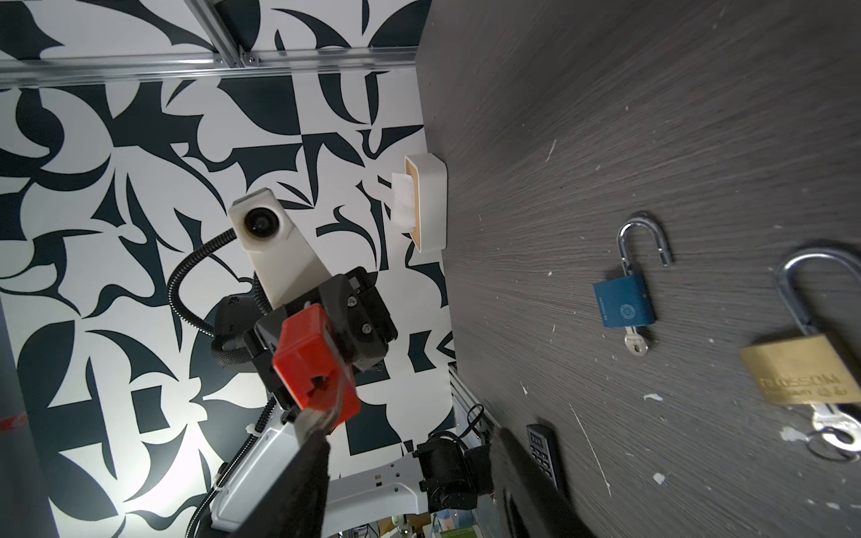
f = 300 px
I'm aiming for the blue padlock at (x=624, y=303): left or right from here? right
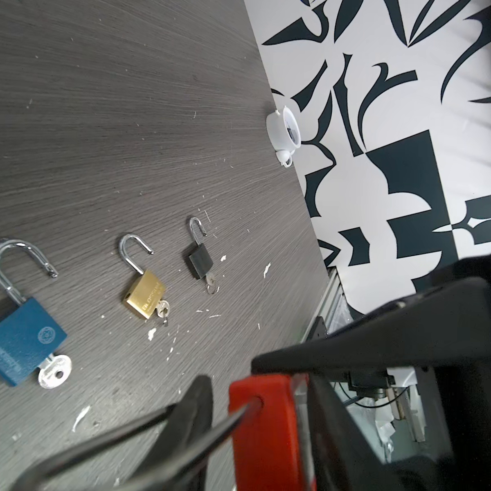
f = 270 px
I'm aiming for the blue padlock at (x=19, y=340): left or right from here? left
